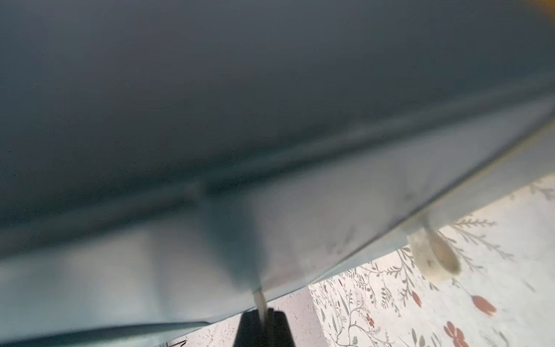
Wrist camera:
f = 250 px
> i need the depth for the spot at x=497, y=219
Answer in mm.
It's about 119 millimeters away.
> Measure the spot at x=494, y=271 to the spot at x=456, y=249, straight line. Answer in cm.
About 2.0 centimeters.
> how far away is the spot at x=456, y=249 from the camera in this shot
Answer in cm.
Close to 14.5 centimeters.
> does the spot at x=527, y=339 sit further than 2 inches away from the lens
Yes.
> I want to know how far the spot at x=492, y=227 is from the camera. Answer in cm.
12.3 centimeters from the camera.
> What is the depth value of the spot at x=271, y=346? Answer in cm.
Its depth is about 7.2 centimeters.
